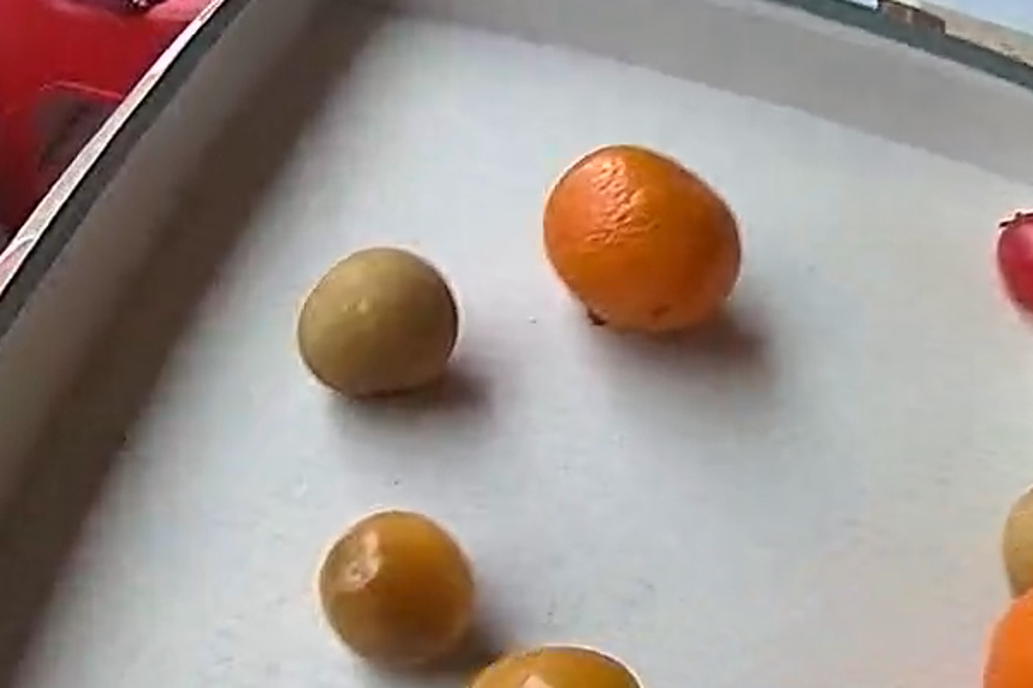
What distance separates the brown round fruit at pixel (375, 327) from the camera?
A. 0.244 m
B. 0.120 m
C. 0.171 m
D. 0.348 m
C
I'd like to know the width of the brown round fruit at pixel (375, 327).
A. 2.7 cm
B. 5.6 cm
A
